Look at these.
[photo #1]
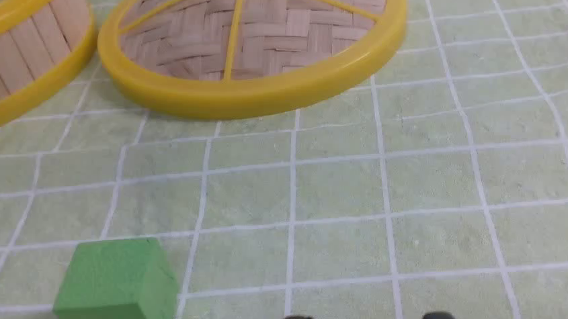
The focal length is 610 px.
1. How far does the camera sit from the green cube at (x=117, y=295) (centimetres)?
23.9 cm.
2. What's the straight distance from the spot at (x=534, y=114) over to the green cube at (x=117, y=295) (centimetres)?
24.2 cm.
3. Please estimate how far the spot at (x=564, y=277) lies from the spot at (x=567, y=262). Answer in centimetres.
0.9 cm.
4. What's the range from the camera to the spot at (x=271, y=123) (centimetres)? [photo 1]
37.2 cm.
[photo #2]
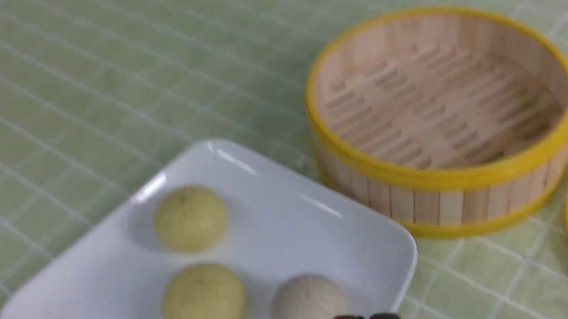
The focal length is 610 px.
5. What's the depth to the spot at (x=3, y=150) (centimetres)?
62.5 cm.
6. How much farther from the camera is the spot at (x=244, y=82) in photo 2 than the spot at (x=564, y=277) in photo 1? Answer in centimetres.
40.1 cm.
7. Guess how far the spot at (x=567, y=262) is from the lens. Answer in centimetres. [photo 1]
25.6 cm.
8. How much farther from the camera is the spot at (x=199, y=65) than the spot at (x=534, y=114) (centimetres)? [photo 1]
5.7 cm.
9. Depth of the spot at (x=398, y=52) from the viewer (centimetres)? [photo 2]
59.3 cm.
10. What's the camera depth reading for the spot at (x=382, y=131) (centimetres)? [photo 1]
34.8 cm.
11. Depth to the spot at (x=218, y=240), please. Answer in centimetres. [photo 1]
30.1 cm.
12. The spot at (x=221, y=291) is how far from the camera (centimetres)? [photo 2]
42.2 cm.
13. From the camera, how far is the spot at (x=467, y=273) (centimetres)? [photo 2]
44.0 cm.
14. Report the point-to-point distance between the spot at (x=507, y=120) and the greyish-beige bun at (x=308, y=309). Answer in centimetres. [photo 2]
25.3 cm.
